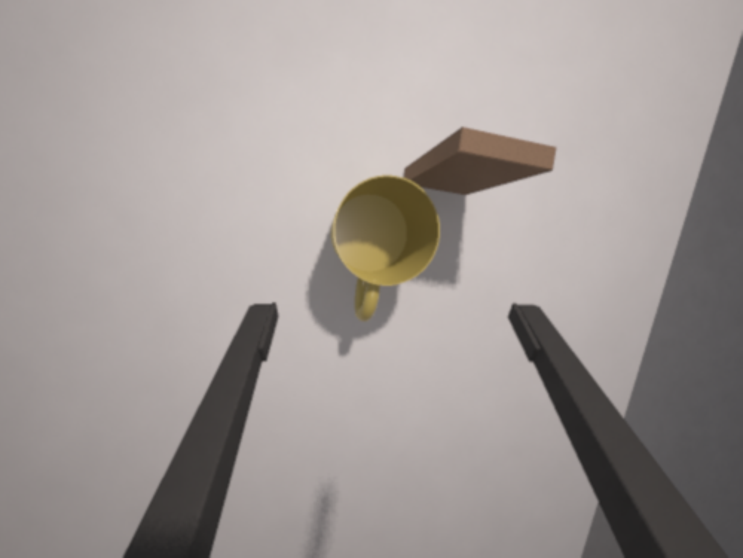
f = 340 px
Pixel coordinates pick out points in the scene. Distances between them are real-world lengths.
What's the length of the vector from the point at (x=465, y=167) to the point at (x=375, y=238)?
0.094 m.
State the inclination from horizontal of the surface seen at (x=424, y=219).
87 deg.
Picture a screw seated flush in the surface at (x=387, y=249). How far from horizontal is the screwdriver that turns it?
90 deg.
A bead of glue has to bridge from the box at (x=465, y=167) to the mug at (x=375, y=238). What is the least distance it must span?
0.015 m.
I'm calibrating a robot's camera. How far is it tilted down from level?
77 deg.
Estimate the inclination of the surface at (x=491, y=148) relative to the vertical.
89 deg.
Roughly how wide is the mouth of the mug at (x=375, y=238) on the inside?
0.068 m.
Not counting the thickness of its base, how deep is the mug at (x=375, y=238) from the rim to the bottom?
0.058 m.
